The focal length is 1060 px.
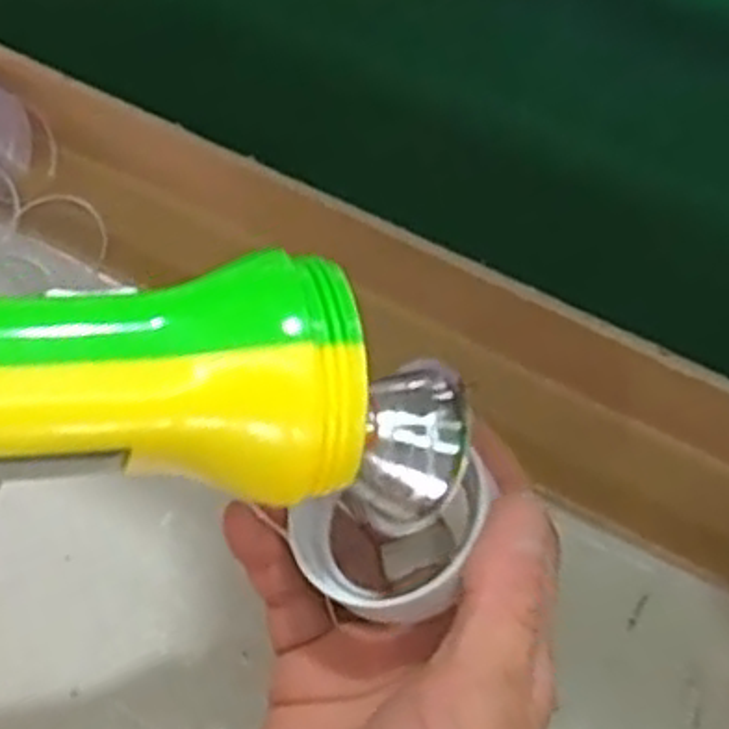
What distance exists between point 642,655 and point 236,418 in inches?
9.12

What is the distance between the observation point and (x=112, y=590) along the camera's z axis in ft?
1.230

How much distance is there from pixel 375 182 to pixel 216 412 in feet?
0.940

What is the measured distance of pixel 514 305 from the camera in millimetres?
427

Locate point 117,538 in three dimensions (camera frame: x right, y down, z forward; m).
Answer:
(-0.091, 0.064, 0.383)

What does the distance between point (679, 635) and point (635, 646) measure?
1.6 cm

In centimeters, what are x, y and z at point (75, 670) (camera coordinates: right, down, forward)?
(-10.1, 10.7, 36.2)

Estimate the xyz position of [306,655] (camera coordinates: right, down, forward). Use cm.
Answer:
(-1.7, 8.0, 29.6)

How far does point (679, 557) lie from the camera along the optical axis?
0.403 metres

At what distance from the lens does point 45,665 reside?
0.362 meters

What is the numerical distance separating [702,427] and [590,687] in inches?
4.06

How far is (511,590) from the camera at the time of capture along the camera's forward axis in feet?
0.831

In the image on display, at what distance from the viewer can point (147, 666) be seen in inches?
14.35

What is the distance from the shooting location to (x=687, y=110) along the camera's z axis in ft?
1.718

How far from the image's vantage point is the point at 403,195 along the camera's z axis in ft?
1.579

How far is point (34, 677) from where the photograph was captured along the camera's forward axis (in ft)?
1.179
